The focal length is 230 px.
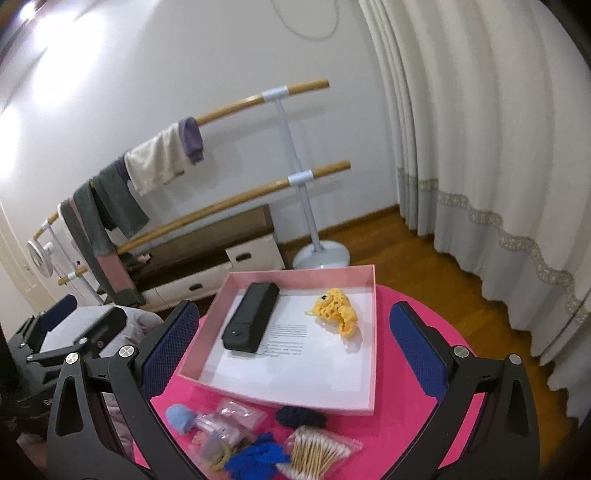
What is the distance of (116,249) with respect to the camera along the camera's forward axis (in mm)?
1129

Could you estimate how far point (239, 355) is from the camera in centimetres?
33.6

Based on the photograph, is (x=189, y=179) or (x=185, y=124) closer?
(x=185, y=124)

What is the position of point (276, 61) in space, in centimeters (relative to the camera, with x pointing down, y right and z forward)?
(-103.5, -9.5, 103.2)

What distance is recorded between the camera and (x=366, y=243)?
1568 mm

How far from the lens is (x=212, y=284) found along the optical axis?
1.36m

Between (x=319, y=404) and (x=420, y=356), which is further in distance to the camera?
(x=319, y=404)

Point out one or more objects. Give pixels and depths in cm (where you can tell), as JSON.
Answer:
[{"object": "black pouch", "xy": [251, 319], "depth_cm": 35.7}, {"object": "round pink table", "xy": [406, 369]}, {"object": "yellow crocheted fish", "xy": [338, 308], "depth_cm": 32.9}, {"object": "shallow pink box", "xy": [371, 332]}]

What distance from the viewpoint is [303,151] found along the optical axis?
139.5cm

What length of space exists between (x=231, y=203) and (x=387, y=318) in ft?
3.27

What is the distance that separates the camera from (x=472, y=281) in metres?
1.01

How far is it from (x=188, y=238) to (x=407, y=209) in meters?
1.55

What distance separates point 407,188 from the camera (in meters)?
1.36

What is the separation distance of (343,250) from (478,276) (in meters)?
0.89

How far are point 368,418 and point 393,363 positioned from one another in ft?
0.28

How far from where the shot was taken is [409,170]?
123.7 cm

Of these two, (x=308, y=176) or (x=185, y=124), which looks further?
(x=308, y=176)

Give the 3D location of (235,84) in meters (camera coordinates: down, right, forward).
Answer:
(-0.885, -0.333, 1.061)
